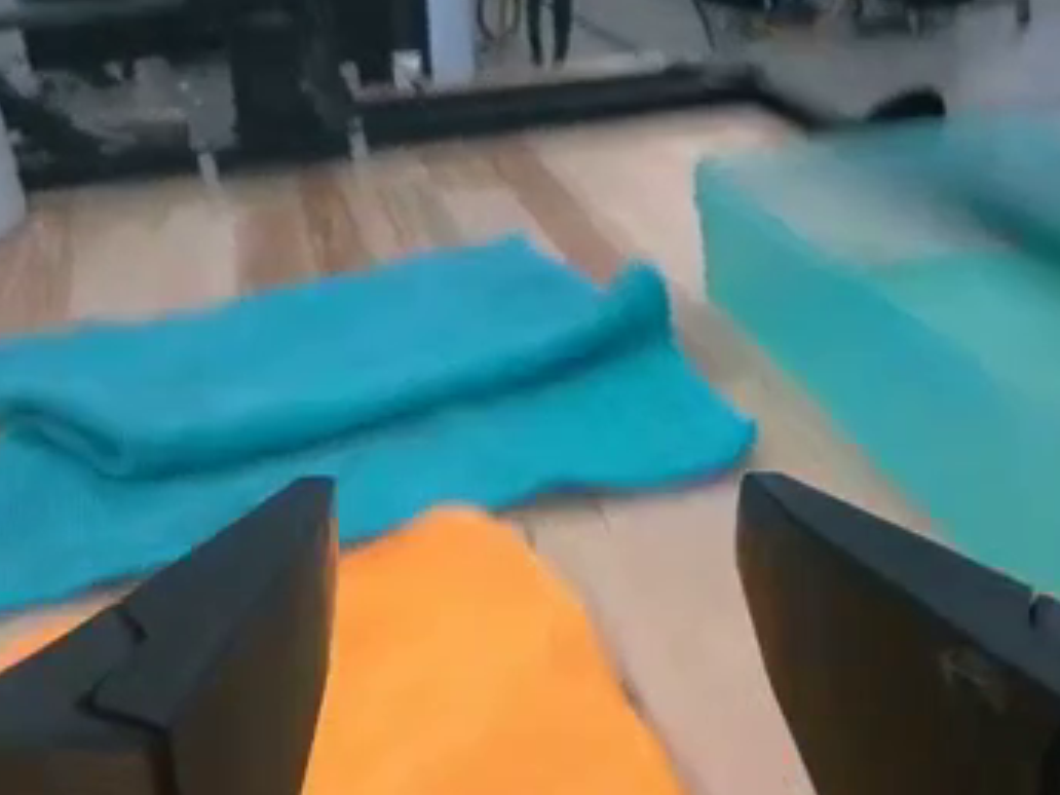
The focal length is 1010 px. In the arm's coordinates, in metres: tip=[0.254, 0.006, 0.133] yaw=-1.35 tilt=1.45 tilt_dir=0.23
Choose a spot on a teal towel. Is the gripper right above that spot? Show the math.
Teal towel: at (346, 380)
Going straight down, the gripper lands: below the image
Offset right in the image ≈ -0.050 m
Offset up in the image ≈ 0.259 m
Image right, in the arm's axes = (cos(yaw), sin(yaw)) = (cos(-1.35), sin(-1.35)) = (0.219, -0.976)
Image up, in the arm's axes = (-sin(yaw), cos(yaw)) = (0.976, 0.219)
Move = offset right × image right + offset up × image up = -0.050 × (0.219, -0.976) + 0.259 × (0.976, 0.219) = (0.242, 0.106) m
New position = tip + move = (0.254, 0.006) + (0.242, 0.106) = (0.496, 0.112) m
Distance to move = √(0.242² + 0.106²) = 0.264 m
Lined up (within 0.02 m)? 0.264 ≥ 0.02, so no
